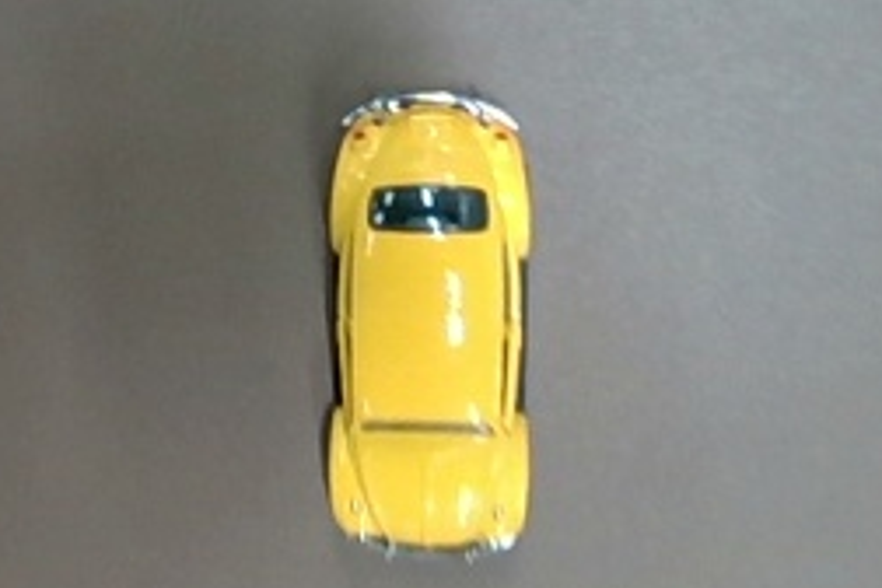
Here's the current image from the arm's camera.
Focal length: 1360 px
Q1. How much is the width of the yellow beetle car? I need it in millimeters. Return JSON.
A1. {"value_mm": 44}

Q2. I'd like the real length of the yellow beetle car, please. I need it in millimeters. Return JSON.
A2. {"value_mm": 108}

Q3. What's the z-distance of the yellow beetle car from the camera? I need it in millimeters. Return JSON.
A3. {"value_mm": 309}

